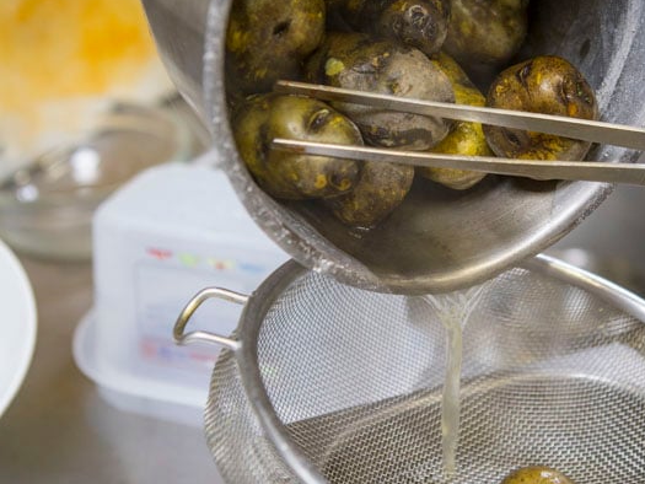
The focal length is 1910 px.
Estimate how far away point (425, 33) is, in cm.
69.3
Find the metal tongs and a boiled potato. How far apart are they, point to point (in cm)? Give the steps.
Metal tongs: pixel (512, 122), depth: about 66.0 cm
Boiled potato: pixel (390, 79), depth: about 67.8 cm
Offset across the image: about 4.6 cm
Depth offset = 67.8 - 66.0 = 1.8 cm
Straight-line distance = sqrt(offset across the image^2 + depth offset^2) = sqrt(4.6^2 + 1.8^2) = 4.9 cm
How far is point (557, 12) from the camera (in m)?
0.74
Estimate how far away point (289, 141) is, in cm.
64.8
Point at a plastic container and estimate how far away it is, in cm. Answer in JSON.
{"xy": [160, 281], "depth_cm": 91.7}
